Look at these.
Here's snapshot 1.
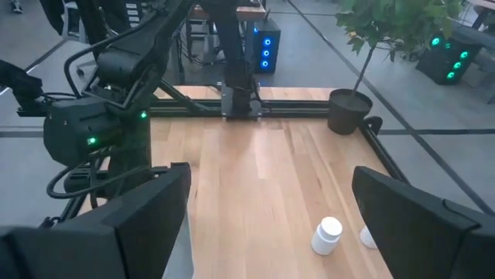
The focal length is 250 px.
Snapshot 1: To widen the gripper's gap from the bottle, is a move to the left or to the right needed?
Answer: left
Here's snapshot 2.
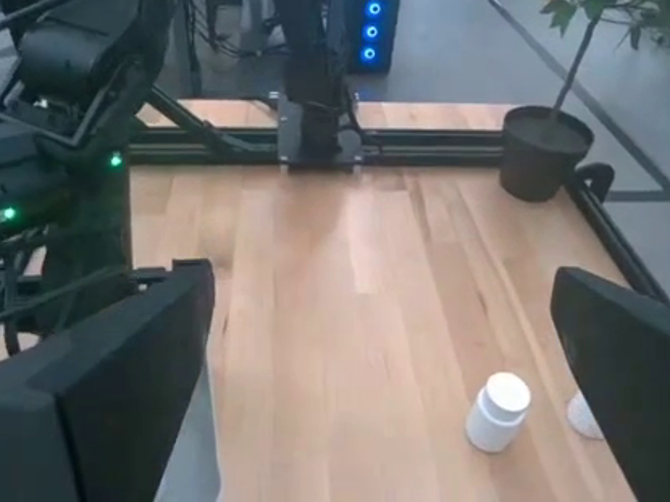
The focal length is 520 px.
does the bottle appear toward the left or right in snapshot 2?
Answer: right
